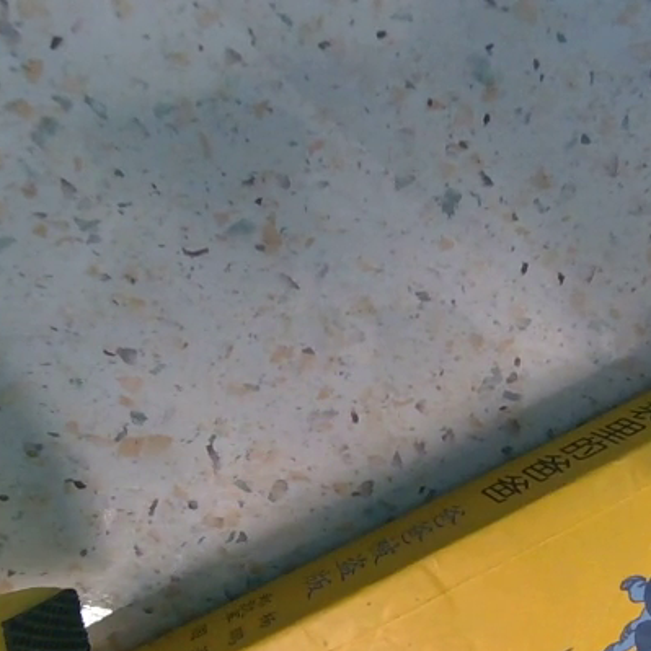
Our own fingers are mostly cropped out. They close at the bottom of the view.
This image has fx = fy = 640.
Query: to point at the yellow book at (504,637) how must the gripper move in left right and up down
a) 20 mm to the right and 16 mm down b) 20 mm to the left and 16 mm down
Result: a)
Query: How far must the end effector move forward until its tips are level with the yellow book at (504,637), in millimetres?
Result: 12 mm
